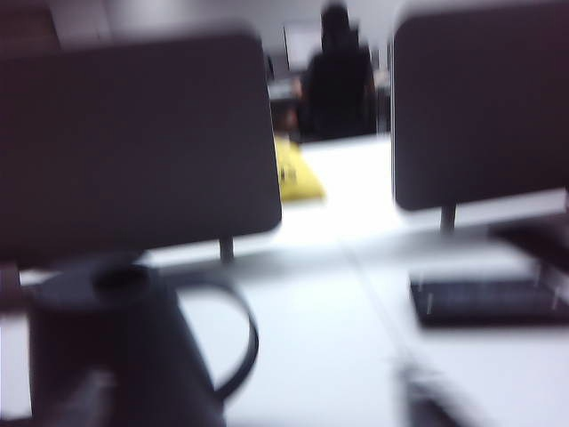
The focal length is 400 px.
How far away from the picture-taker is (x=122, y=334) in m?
0.28

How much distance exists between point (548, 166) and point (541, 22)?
240 mm

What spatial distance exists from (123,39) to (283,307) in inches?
16.80

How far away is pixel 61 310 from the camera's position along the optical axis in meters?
0.27

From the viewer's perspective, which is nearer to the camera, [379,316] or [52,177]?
[379,316]

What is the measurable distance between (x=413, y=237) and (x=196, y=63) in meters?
0.46

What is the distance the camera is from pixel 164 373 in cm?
30.1

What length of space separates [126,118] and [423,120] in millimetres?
460

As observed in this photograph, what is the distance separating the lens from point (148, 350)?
0.961 ft

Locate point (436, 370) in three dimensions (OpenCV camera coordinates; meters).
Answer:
(0.153, 0.165, 0.423)

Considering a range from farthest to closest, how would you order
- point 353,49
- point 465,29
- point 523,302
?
point 353,49 → point 465,29 → point 523,302

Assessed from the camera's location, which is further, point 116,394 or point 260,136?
point 260,136

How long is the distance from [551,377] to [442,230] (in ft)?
1.18

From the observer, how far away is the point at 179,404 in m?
0.31

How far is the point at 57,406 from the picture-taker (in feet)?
0.94

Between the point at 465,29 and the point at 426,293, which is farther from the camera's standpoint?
the point at 465,29

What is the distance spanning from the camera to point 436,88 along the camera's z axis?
2.085 ft

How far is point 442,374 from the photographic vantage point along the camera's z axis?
41.6cm

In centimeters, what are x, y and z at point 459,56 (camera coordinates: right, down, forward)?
(25.7, -23.6, 61.7)

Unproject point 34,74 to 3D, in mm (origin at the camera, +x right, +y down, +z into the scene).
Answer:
(-348, -188, 553)

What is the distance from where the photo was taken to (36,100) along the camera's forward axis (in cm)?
56.7

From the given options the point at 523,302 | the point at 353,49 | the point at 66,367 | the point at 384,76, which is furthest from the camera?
the point at 384,76

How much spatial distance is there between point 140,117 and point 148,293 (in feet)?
1.24
